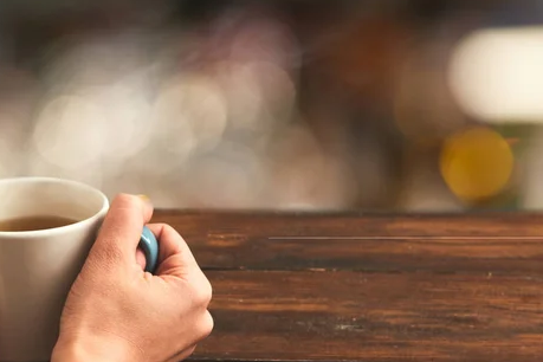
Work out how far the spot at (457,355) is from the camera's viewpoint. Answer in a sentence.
The spot at (457,355) sits about 71.0 centimetres away.

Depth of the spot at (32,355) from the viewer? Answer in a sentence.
It's about 67.8 centimetres away.

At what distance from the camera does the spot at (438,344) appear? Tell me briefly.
Depth: 72.1 centimetres.

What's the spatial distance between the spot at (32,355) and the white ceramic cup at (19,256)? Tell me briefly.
~7.1 centimetres

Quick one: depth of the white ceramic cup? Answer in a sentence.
It's 63.6 centimetres away.

